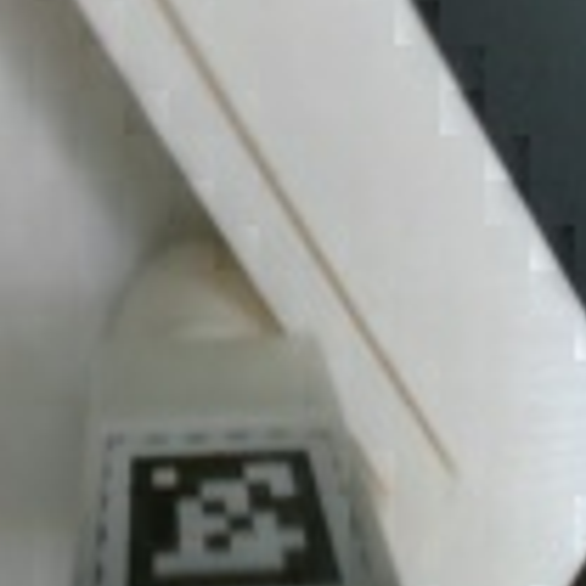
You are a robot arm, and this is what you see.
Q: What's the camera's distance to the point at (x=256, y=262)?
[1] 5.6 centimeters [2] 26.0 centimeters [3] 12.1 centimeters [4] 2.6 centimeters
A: [3]
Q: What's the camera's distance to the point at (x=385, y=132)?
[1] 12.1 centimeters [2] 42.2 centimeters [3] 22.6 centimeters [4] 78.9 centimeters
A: [1]
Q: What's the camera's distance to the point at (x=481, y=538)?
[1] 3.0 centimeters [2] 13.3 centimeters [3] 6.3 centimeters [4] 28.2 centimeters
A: [2]
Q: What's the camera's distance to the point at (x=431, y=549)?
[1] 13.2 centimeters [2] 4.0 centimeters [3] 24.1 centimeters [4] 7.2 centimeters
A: [1]
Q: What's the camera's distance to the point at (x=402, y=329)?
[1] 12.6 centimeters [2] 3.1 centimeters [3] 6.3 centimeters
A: [1]
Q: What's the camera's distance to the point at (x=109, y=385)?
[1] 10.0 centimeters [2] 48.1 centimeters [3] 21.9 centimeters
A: [1]
